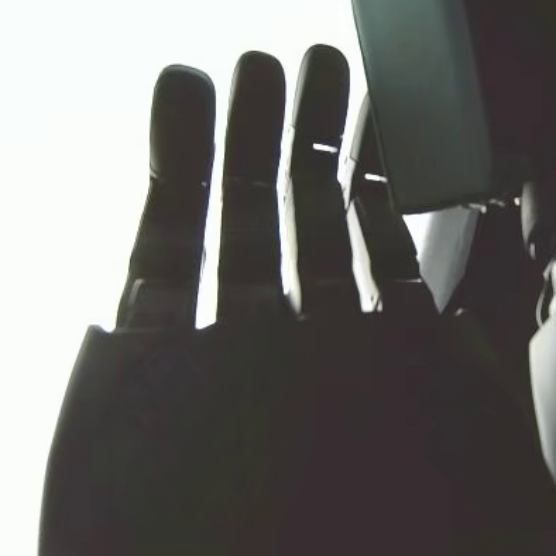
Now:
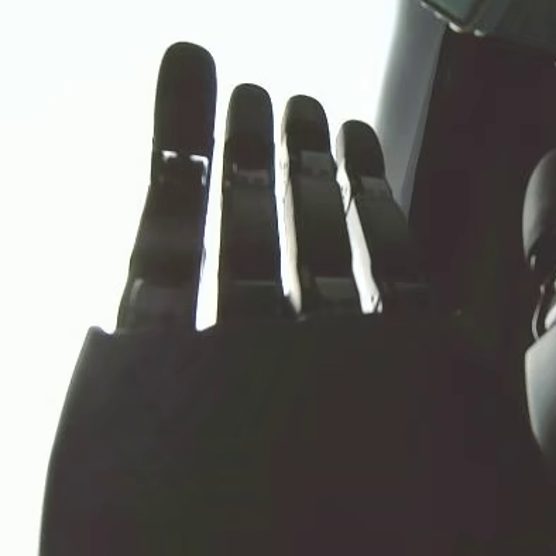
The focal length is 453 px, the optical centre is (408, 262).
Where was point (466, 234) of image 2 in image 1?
[527, 276]
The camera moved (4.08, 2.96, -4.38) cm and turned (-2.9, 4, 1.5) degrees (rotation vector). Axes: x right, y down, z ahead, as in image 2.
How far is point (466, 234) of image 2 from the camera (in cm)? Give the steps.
In image 1: (527, 276)
Lens distortion: small
With the camera's turn undone = (527, 276) rotated by (2.9, -4, -1.5) degrees = (494, 250)
Disparity in x = 494 - 466 = 28 px
Pixels from centre = 494 - 408 = 86 px
Depth = (focal length * move right - pixels from centre * move ahead) / disparity = (453 * 4.08 - 86 * (-4.38)) / 28 = (1848.24 - (-376.68)) / 28 = 2224.92 / 28 = 79.5 cm
